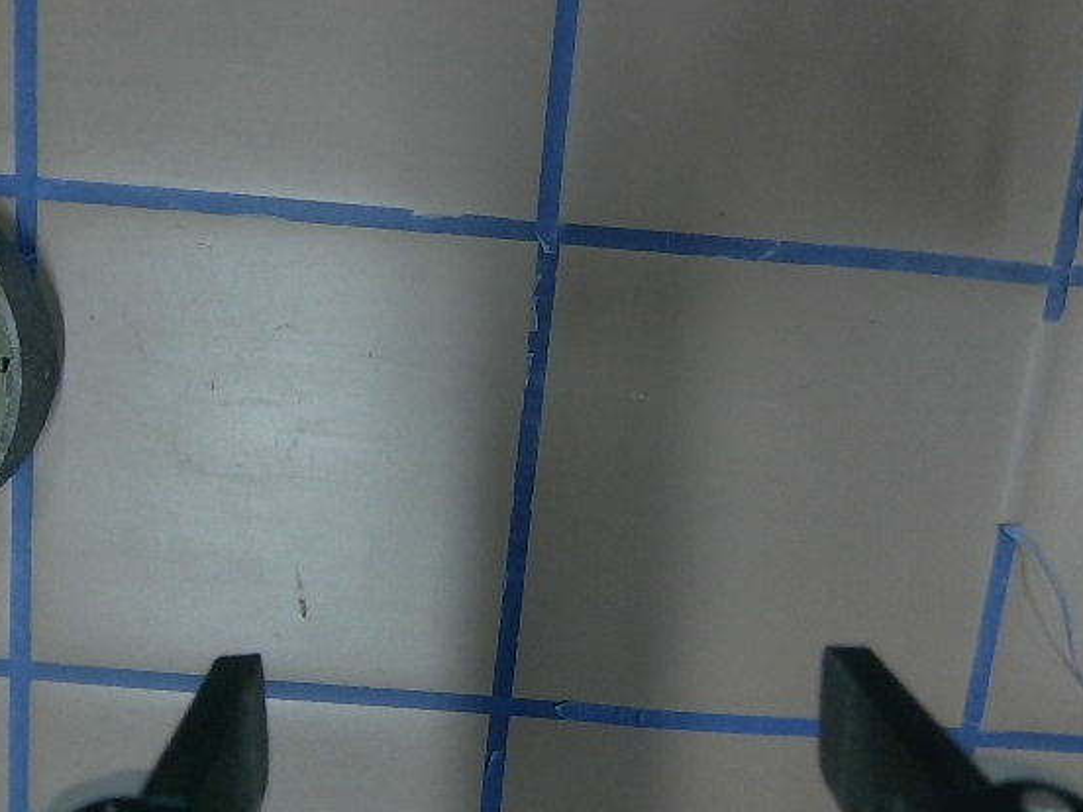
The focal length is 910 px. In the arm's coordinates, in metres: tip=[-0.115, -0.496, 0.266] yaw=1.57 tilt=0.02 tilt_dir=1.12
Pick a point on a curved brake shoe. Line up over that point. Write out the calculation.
Curved brake shoe: at (0, 379)
Spot straight below the gripper: (486, 396)
Offset right in the image: about -0.219 m
Offset up in the image: about 0.016 m
Image right, in the arm's axes = (cos(yaw), sin(yaw)) = (cos(1.57), sin(1.57)) = (0.001, 1.000)
Image up, in the arm's axes = (-sin(yaw), cos(yaw)) = (-1.000, 0.001)
Move = offset right * image right + offset up * image up = -0.219 * (0.001, 1.000) + 0.016 * (-1.000, 0.001) = (-0.016, -0.219) m
Target = tip + move = (-0.115, -0.496) + (-0.016, -0.219) = (-0.131, -0.715) m
Length of the move = sqrt((-0.016)^2 + (-0.219)^2) = 0.220 m
Lined up before the move (within 0.02 m)? 0.220 >= 0.02, so no
